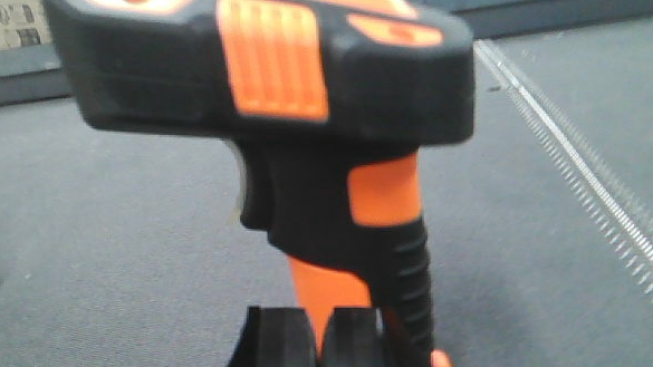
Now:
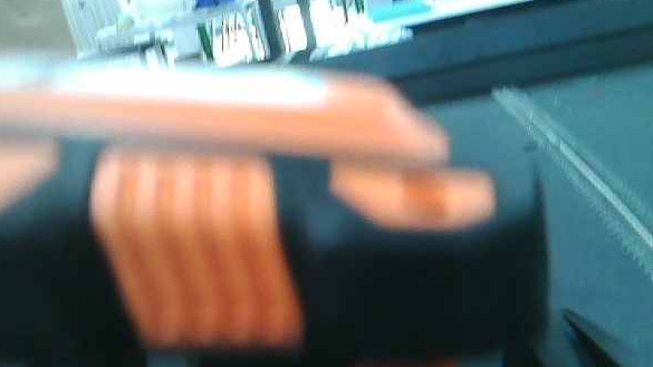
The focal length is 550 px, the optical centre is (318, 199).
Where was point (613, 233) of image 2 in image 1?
[550, 156]
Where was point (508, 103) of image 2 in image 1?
[482, 52]
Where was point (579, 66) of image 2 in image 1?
[549, 22]
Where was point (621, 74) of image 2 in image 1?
[585, 31]
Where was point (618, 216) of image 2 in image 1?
[557, 144]
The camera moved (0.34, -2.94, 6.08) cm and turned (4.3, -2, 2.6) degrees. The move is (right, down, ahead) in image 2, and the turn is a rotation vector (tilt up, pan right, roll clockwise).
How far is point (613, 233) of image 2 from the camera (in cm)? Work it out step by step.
Match in image 1: (550, 156)
Lens distortion: small
Corrected for the turn = (550, 156) rotated by (-4.3, 2, -2.6) degrees = (571, 186)
Shift in y = 186 - 233 = -47 px
Pixels from centre = 186 - 199 = -13 px
Depth = (focal length × move down - pixels from centre × move ahead) / shift = (550 × (-2.94) - (-13) × 6.08) / (-47) = (-1617 - (-79.04)) / (-47) = -1537.96 / (-47) = 32.7 cm
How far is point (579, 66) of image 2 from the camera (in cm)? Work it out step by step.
Match in image 1: (549, 22)
Lens distortion: small
Corrected for the turn = (549, 22) rotated by (-4.3, 2, -2.6) degrees = (559, 54)
Shift in x = 559 - 579 = -20 px
Pixels from centre = 559 - 318 = 241 px
Depth = (focal length × move right - pixels from centre × move ahead) / shift = (550 × 0.34 - 241 × 6.08) / (-20) = (187 - 1465.28) / (-20) = -1278.28 / (-20) = 63.9 cm
